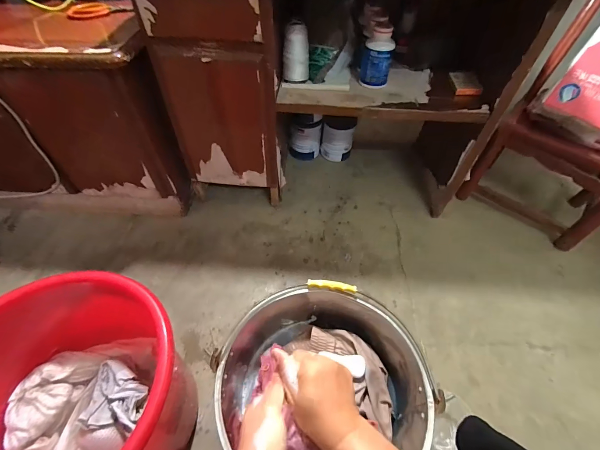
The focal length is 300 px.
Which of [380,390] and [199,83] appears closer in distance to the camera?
[380,390]

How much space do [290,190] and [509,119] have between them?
0.714m

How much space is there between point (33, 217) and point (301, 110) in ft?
3.269

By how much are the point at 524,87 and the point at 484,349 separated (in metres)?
0.795

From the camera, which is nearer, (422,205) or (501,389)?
(501,389)

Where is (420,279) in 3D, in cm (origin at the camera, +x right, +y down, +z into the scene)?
(35.5, 16.0, 87.2)

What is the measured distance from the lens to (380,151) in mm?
1203

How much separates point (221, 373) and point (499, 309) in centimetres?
74.6

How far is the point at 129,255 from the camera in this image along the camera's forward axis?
912mm

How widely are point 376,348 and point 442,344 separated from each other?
0.289m

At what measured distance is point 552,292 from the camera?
2.727ft

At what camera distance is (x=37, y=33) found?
0.799 m

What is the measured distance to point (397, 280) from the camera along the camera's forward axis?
0.880m

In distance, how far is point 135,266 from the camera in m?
0.900

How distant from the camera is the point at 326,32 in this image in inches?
30.36

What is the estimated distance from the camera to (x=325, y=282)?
1.837ft

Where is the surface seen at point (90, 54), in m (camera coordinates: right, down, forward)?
(-0.427, -0.347, 0.604)

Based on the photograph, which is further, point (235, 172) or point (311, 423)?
point (235, 172)

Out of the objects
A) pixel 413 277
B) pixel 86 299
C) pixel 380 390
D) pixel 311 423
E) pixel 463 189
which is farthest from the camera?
pixel 463 189

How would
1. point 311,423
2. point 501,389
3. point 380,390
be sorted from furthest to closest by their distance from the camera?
point 501,389, point 380,390, point 311,423

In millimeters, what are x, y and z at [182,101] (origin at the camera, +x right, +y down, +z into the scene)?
(-296, -312, 748)

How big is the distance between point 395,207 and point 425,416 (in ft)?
2.343

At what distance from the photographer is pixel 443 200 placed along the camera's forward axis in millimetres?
979
